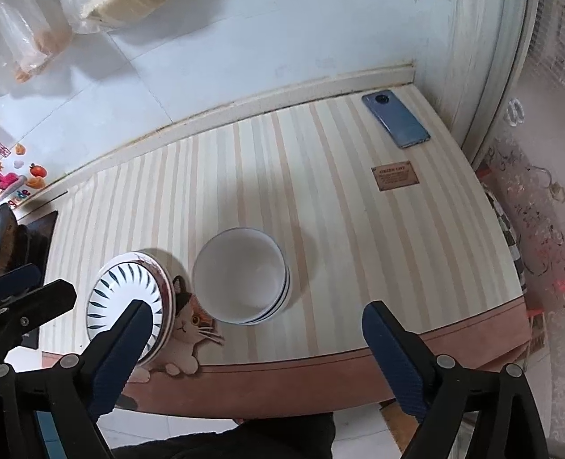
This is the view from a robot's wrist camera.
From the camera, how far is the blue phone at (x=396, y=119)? 0.446 m.
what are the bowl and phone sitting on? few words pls a table with a striped top
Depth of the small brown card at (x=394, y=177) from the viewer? It's 0.405 m away.
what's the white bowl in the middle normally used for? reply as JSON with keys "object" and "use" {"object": "white bowl", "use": "holding food"}
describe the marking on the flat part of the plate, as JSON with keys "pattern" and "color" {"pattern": "stripes", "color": "dark blue"}
